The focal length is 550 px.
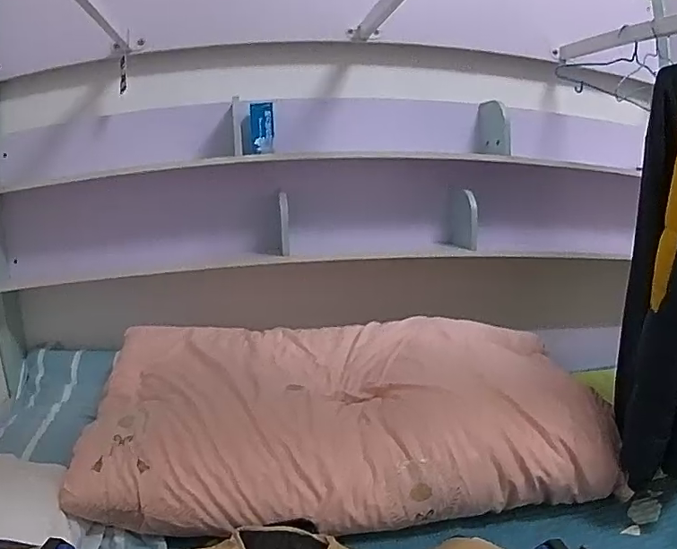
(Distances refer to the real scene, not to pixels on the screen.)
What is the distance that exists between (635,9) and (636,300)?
1.14 metres

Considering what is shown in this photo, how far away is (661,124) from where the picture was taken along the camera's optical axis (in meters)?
0.81

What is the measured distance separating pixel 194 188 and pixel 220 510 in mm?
791

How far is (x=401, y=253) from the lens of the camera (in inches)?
50.93

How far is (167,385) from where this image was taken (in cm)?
93.5

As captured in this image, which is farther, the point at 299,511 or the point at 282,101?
the point at 282,101

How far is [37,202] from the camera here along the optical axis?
1.23 meters

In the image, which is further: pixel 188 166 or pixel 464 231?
pixel 464 231

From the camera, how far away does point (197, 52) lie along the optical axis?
1.28 metres

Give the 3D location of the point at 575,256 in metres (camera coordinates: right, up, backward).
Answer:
(0.627, 0.070, -1.375)

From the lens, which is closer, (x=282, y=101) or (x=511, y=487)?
(x=511, y=487)

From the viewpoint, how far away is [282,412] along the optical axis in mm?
873

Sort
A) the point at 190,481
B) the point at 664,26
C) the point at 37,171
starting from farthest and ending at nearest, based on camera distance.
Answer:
the point at 37,171, the point at 664,26, the point at 190,481

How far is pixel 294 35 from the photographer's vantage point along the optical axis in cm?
128.0

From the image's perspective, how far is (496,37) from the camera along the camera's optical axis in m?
1.37

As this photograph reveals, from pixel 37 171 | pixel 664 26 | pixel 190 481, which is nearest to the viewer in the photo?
pixel 190 481

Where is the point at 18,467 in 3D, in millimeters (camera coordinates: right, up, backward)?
(-556, -312, -790)

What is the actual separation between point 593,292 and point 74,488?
1.41 metres

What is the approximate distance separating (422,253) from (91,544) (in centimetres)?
94.2

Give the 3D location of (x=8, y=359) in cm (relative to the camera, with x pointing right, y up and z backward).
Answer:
(-85.8, -18.6, -123.6)

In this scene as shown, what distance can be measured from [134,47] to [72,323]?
0.73m

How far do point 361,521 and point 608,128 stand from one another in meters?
1.34

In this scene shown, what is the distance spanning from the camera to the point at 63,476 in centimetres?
81.4
